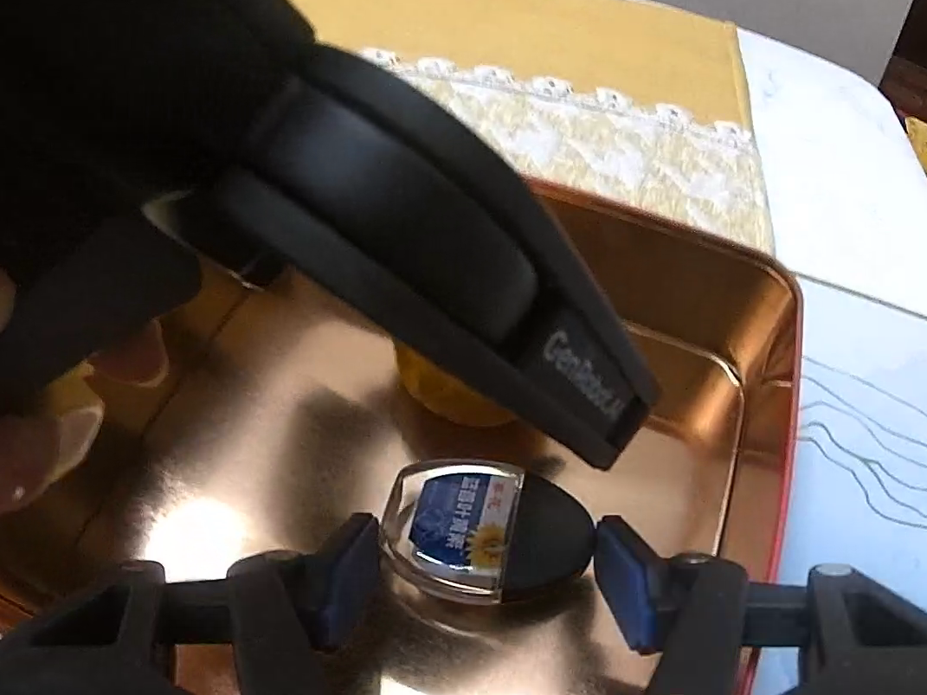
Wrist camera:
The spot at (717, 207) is 0.0 cm above the table.
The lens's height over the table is 18.6 cm.
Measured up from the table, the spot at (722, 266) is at 5.6 cm.
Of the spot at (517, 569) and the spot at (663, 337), the spot at (663, 337) is lower.
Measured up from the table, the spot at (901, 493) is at 0.0 cm.
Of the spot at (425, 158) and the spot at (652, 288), the spot at (652, 288) is lower.
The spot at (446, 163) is 14.2 cm above the table.
